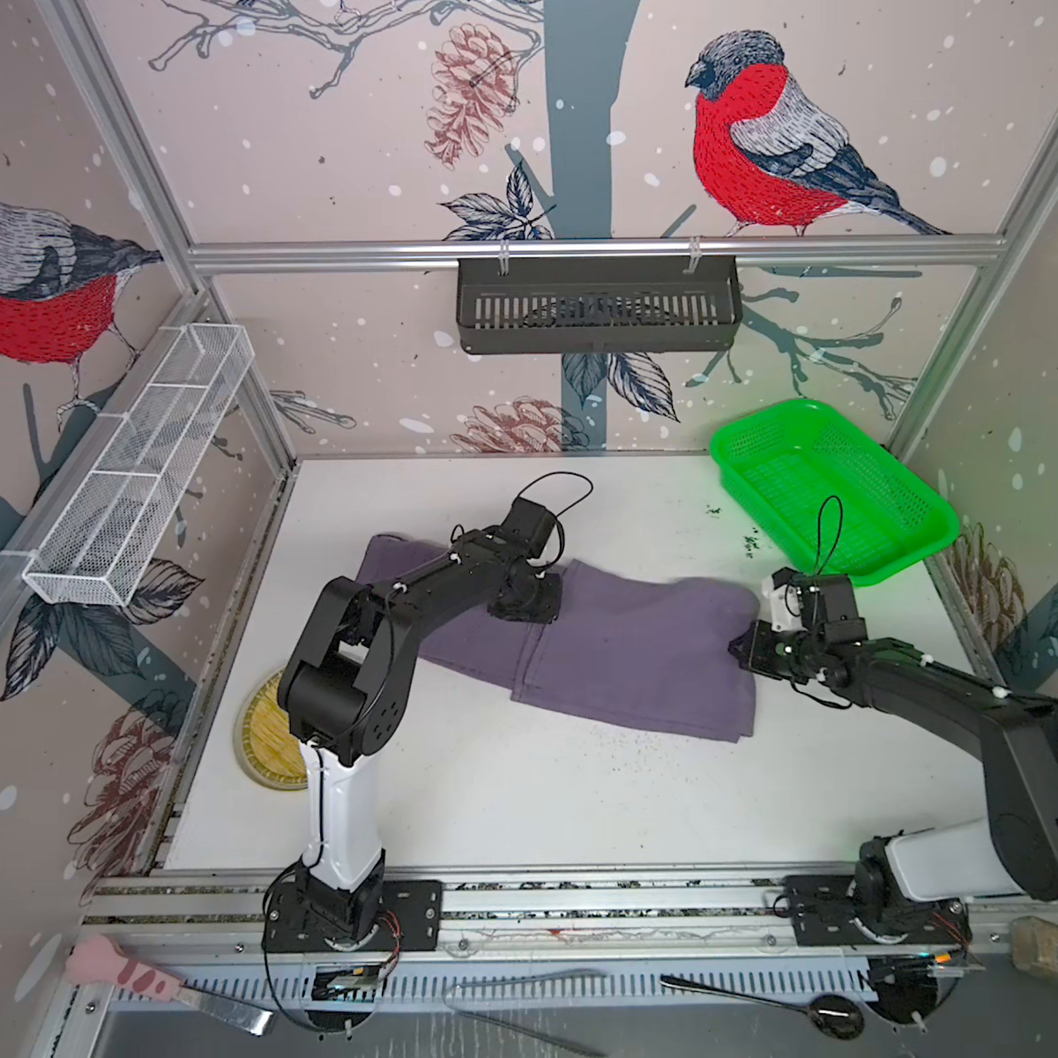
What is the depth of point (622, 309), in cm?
109.5
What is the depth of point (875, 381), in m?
1.172
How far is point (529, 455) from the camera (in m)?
1.308
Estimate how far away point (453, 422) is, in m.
1.252
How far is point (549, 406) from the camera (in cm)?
122.4
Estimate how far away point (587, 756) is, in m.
0.872
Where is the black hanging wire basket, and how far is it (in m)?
(505, 306), 0.973 m
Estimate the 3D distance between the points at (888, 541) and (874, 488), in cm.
10.0
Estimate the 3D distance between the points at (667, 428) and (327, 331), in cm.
65.1
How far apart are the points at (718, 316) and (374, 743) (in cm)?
75.8
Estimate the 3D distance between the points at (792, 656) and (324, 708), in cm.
55.5
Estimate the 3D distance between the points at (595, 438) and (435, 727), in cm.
62.9
